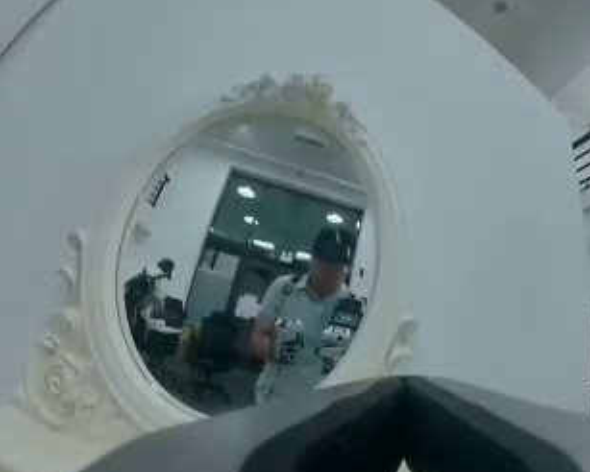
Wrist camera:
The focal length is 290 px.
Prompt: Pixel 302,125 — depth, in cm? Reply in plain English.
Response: The camera sees pixel 302,125 at a depth of 59.3 cm.

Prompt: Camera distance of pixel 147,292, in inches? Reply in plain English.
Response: The depth of pixel 147,292 is 19.6 in.

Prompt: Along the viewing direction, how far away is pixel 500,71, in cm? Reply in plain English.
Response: Pixel 500,71 is at a depth of 75.9 cm.

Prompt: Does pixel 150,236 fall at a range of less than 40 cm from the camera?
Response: no

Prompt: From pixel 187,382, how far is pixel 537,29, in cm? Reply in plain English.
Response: Pixel 187,382 and pixel 537,29 are 524.5 cm apart.

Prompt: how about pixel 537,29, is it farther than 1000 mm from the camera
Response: yes

